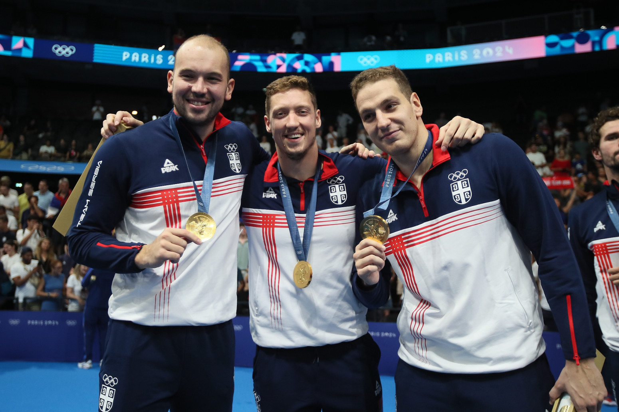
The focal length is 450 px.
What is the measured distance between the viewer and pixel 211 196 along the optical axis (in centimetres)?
234

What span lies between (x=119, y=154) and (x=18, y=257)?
7415mm

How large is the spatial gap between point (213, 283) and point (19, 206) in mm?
11344

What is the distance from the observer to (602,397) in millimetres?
1718

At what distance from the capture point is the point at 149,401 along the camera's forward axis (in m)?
2.12

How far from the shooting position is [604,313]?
311 cm

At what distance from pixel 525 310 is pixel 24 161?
51.2ft

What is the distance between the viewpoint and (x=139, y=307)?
2162mm

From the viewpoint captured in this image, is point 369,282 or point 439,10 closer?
point 369,282

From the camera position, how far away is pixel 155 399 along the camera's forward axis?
2129 mm

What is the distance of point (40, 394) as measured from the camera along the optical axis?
572cm

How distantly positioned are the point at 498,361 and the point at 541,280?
39cm

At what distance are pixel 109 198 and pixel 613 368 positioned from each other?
10.9 ft

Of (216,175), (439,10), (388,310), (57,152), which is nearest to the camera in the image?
(216,175)

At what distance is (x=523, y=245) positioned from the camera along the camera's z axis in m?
2.08

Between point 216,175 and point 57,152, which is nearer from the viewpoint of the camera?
point 216,175

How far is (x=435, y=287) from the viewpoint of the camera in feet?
6.69

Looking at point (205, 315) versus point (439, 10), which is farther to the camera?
point (439, 10)

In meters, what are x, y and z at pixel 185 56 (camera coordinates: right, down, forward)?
(-0.64, -0.77, 2.31)

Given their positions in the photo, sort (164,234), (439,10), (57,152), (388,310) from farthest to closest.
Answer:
(439,10), (57,152), (388,310), (164,234)

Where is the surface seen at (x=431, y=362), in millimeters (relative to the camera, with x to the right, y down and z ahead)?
(545, 702, 2012)

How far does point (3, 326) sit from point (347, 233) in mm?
7432

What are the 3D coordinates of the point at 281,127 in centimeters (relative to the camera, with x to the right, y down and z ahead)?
(-16, -45, 255)
